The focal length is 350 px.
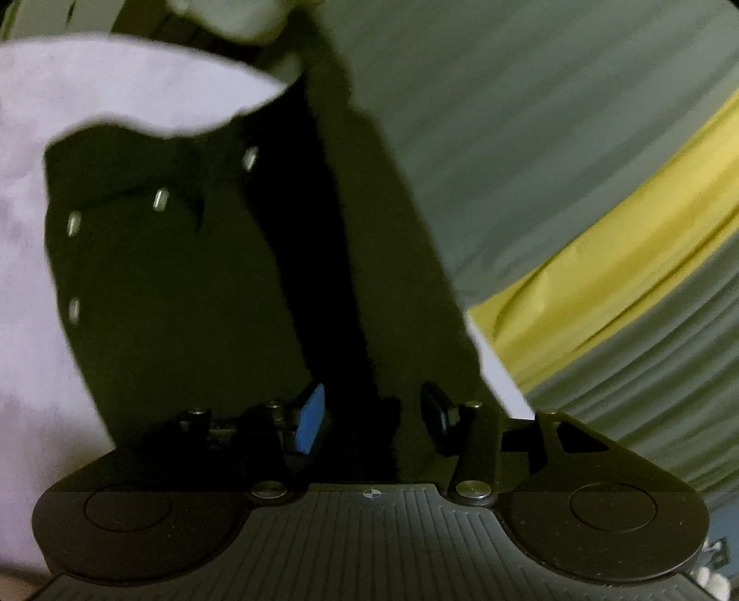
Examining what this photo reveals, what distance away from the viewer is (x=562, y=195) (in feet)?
2.80

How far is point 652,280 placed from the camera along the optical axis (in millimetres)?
784

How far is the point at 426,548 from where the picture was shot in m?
0.04

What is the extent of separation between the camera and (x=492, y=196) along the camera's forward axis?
3.140 feet

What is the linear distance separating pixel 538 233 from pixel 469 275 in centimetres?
25.0

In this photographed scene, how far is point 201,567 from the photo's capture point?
0.119 feet

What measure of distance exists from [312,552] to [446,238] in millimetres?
1067

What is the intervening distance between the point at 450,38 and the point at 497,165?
47.8cm

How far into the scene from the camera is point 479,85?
0.87 meters

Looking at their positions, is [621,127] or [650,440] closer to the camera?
[621,127]

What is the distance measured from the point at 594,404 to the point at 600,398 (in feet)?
0.10

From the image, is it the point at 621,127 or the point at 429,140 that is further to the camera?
the point at 429,140

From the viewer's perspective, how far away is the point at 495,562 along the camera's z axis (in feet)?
0.13

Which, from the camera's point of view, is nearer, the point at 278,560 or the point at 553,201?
the point at 278,560

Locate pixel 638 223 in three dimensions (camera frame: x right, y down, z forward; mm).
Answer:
(769, -237, 757)

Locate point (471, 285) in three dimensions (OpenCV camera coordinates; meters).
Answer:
(0.296, -0.061, 1.007)

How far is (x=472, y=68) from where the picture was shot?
86.2cm
